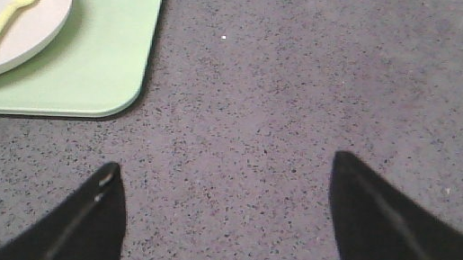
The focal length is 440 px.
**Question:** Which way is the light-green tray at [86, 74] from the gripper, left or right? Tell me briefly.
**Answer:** To grasp the light-green tray at [86, 74], the jaws have to slide left.

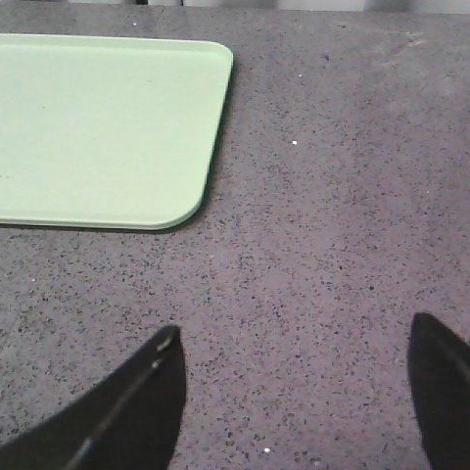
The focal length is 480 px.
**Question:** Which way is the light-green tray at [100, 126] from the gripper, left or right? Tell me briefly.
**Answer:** To grasp the light-green tray at [100, 126], the jaws have to slide left.

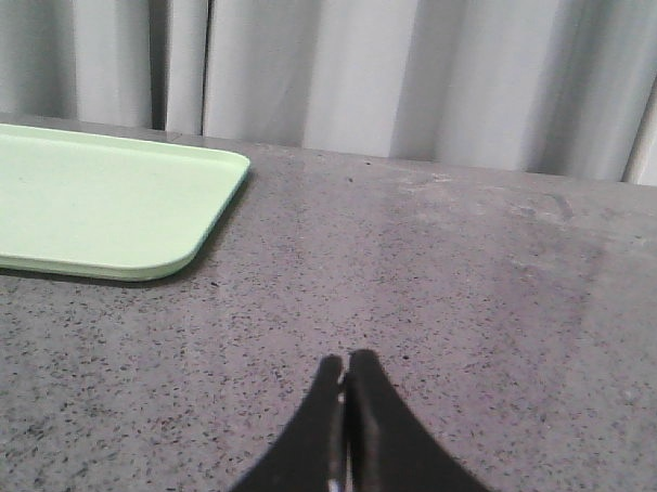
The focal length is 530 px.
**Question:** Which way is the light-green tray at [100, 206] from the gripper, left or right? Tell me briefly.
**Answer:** To grasp the light-green tray at [100, 206], the jaws have to slide left.

